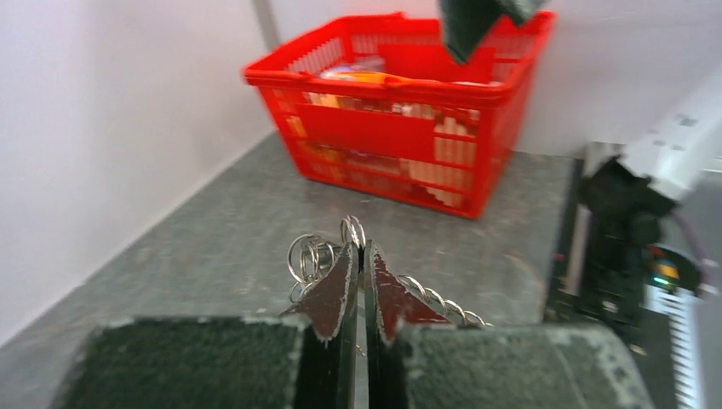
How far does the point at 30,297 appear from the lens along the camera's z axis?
1.925 ft

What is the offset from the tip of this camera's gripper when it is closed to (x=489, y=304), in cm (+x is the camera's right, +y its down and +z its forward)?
(16.3, 11.1, 33.1)

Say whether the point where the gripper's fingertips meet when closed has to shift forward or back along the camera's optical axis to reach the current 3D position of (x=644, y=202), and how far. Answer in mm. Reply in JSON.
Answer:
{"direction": "forward", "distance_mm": 235}

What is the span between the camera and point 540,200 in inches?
24.19

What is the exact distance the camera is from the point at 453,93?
0.441 meters

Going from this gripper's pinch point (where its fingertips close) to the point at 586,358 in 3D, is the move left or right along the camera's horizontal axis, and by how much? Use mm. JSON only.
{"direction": "right", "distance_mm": 20}

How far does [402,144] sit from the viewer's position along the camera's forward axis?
55.4 centimetres

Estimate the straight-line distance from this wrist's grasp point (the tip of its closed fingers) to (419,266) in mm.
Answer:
412

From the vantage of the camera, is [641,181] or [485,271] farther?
[485,271]

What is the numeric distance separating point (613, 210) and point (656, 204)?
0.039 m

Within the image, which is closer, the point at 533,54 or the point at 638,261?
the point at 638,261

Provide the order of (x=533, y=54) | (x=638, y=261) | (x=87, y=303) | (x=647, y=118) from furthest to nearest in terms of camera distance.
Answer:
(x=647, y=118), (x=87, y=303), (x=533, y=54), (x=638, y=261)

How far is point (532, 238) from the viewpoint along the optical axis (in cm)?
55.6

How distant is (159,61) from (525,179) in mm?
718

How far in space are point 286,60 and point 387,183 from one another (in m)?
0.306

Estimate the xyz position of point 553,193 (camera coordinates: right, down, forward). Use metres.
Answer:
(0.317, -0.020, 0.621)

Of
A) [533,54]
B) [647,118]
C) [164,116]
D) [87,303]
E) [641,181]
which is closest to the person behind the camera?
[641,181]

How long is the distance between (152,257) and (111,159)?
7.50 inches

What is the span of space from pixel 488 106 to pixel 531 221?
0.238 m

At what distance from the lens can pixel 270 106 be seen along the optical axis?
25.67 inches

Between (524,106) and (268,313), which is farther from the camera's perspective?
(524,106)

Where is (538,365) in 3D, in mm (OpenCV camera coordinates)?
(15, 14, 31)

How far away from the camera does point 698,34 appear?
53.7cm

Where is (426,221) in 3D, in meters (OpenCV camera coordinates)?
(0.101, 0.028, 0.617)

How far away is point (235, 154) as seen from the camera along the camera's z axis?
2.928 ft

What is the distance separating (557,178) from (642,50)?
0.233 meters

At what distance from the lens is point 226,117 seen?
0.850 meters
